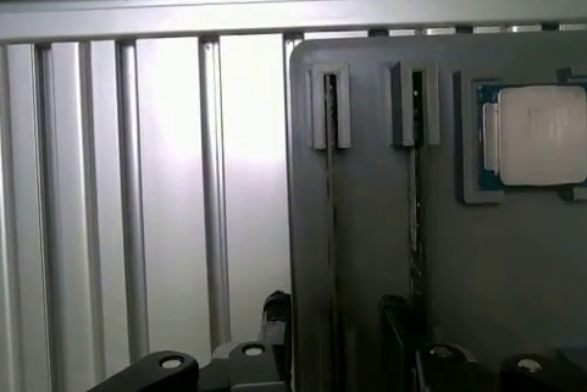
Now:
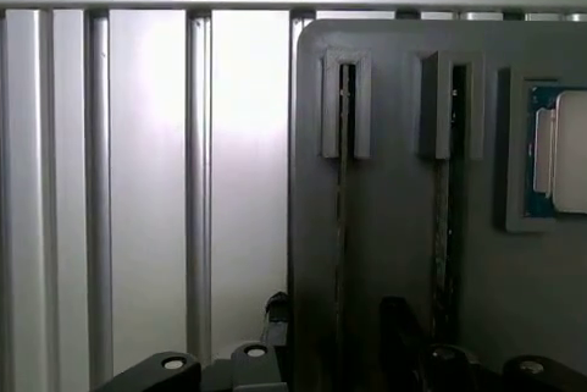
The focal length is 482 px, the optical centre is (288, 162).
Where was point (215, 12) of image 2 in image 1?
[222, 38]
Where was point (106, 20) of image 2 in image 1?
[133, 47]
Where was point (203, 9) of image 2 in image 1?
[212, 35]
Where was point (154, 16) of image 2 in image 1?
[172, 42]
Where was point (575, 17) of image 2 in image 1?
[514, 29]
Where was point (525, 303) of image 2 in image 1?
[485, 262]
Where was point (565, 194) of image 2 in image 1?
[509, 170]
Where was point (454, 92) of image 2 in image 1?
[415, 92]
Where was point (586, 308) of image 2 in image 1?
[535, 264]
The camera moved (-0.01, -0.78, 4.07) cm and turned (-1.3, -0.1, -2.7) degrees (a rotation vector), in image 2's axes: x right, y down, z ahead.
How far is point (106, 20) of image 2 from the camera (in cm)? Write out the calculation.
Match in image 1: (133, 47)
Lens distortion: small
With the camera's turn undone = (133, 47) rotated by (1.3, 0.1, 2.7) degrees = (139, 28)
Parallax in x = 139 − 106 = 33 px
Pixels from centre = 139 − 288 = -149 px
Depth = (focal length × move right − pixels from centre × move ahead) / parallax = (482 × (-0.01) − (-149) × 4.07) / 33 = (-4.82 − (-606.43)) / 33 = 601.61 / 33 = 18.2 cm
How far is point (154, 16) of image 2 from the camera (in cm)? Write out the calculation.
Match in image 1: (172, 42)
Lens distortion: small
With the camera's turn undone = (172, 42) rotated by (1.3, 0.1, 2.7) degrees = (178, 25)
Parallax in x = 178 − 154 = 24 px
Pixels from centre = 178 − 288 = -110 px
Depth = (focal length × move right − pixels from centre × move ahead) / parallax = (482 × (-0.01) − (-110) × 4.07) / 24 = (-4.82 − (-447.7)) / 24 = 442.88 / 24 = 18.5 cm
